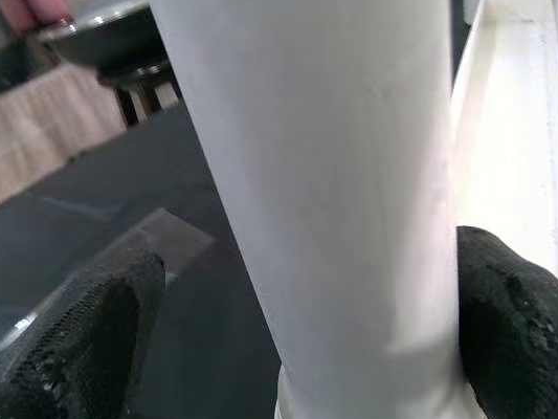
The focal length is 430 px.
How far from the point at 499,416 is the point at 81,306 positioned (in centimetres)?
7.2

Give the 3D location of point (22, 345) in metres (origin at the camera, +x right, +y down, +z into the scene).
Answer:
(-0.038, 0.020, 0.061)

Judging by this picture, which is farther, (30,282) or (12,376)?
(30,282)

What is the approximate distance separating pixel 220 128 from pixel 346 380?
0.048 meters

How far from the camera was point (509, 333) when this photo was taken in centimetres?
6.8

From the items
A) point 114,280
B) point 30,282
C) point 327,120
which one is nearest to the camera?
point 327,120

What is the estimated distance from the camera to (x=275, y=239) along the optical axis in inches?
2.40

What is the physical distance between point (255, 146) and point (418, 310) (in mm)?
35

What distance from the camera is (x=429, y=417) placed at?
79 millimetres

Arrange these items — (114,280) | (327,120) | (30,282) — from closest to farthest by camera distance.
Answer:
1. (327,120)
2. (114,280)
3. (30,282)

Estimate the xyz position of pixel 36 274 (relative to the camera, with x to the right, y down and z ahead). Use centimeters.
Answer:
(-17.8, 4.8, 30.0)

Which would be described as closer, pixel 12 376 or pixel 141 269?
pixel 12 376

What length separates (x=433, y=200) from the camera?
2.33 inches

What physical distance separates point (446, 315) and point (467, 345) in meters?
0.014

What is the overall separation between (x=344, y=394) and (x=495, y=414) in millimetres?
25

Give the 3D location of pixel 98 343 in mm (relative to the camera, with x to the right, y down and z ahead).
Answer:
(-29, 21, 66)

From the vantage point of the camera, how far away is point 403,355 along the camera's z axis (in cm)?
6.8

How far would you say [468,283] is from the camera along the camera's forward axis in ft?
0.248

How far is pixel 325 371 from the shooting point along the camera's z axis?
0.242 feet

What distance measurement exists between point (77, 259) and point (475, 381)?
294 mm

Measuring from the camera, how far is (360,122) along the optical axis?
5.2 centimetres

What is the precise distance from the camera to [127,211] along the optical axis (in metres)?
0.341

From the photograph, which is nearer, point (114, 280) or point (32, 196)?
point (114, 280)
